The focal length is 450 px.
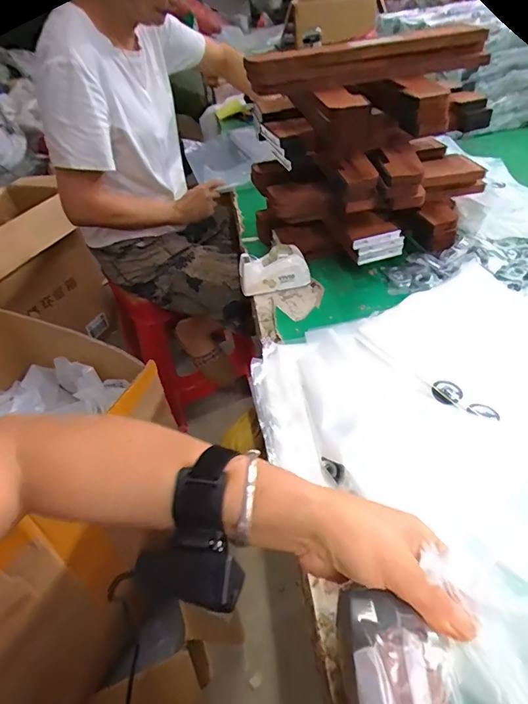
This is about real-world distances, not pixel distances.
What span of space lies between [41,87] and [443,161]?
0.741 metres

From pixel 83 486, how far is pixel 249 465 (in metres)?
0.118

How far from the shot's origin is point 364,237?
0.703 meters

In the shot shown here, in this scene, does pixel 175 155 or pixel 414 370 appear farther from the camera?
pixel 175 155

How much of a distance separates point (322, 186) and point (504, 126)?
846 millimetres

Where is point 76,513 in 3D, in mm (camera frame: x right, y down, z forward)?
(-133, 115, 318)

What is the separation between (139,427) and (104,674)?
0.610 m

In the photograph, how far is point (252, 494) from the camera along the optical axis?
309mm

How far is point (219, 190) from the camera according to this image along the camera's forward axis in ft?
3.598

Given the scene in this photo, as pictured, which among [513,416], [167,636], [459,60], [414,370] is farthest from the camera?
[167,636]

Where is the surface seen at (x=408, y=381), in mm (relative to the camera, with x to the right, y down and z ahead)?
(174, 35, 540)

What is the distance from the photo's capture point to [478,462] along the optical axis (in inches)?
18.07

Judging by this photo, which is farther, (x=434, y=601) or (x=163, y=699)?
(x=163, y=699)

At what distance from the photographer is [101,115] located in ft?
2.787

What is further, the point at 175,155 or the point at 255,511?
the point at 175,155

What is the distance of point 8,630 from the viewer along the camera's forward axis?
48.6 cm

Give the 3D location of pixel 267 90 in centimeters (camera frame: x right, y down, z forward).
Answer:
(0.6, -40.4, 69.3)

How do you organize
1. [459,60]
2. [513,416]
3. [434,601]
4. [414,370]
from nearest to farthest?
1. [434,601]
2. [513,416]
3. [414,370]
4. [459,60]

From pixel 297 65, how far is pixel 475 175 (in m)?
0.338

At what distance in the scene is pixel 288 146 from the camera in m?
0.686

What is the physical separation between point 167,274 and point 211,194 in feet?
0.721

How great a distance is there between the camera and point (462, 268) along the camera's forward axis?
2.370 ft

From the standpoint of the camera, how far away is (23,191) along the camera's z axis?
1.363 meters
